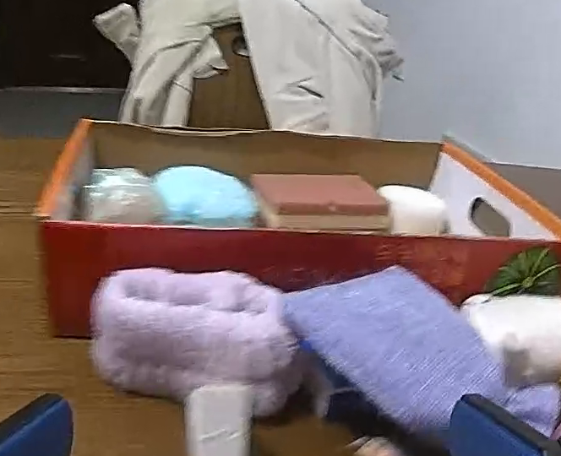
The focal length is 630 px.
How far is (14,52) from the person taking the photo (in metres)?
4.393

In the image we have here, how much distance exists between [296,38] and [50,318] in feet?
3.321

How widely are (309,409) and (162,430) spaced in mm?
75

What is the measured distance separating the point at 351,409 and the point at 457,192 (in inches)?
11.61

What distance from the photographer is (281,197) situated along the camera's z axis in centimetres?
49.7

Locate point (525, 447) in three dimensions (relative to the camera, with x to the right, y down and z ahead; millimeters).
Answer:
(47, 42, 109)

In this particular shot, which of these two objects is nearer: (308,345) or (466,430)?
(466,430)

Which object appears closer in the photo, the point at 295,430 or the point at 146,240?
the point at 295,430

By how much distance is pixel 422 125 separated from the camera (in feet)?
6.262

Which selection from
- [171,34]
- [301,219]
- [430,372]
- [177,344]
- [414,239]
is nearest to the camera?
[430,372]

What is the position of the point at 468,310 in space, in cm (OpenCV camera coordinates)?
(10.4, 4.5, 33.9)

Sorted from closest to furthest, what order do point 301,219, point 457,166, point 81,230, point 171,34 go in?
point 81,230
point 301,219
point 457,166
point 171,34

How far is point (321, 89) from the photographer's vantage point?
4.076ft

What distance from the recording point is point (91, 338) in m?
0.340

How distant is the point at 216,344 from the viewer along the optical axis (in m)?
0.277

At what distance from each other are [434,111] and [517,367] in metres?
1.597

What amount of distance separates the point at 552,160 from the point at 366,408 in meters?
1.143

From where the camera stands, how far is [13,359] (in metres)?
0.312

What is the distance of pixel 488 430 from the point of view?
0.407ft

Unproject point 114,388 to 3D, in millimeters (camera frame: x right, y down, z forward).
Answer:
(-83, 80, 303)

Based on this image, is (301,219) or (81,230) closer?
(81,230)

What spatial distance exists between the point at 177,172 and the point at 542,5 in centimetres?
113.8

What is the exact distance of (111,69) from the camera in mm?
4611
